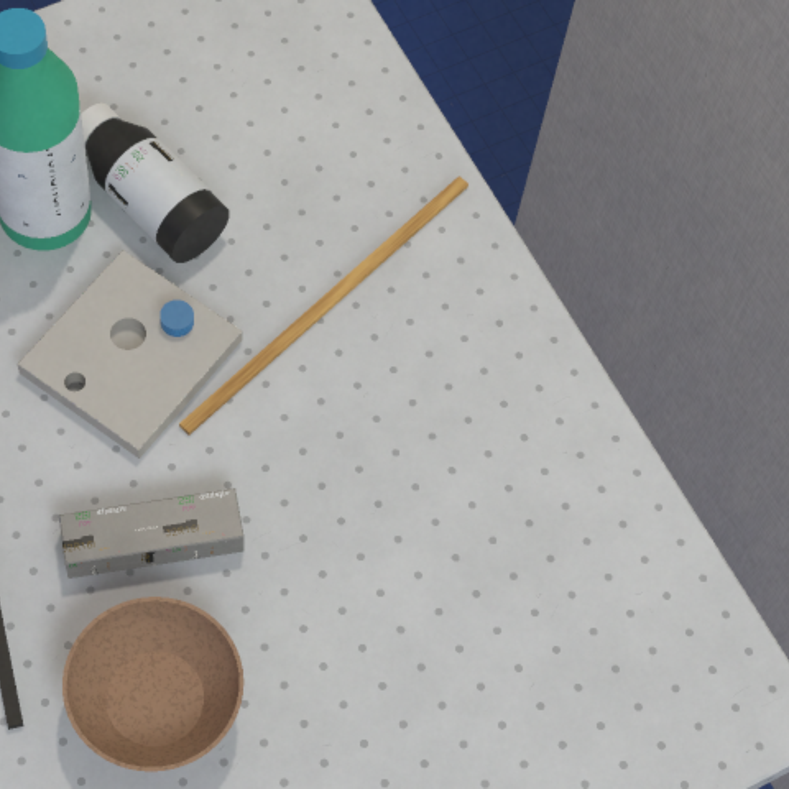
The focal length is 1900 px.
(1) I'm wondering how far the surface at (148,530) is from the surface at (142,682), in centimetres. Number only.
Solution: 8.4
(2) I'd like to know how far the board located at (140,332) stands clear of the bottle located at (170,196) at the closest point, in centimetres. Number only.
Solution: 1.2
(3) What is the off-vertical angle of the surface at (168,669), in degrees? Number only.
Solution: 90
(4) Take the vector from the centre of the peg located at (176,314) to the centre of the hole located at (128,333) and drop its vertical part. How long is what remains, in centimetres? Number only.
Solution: 3.0
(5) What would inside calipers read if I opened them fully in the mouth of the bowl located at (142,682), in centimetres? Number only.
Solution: 9.0
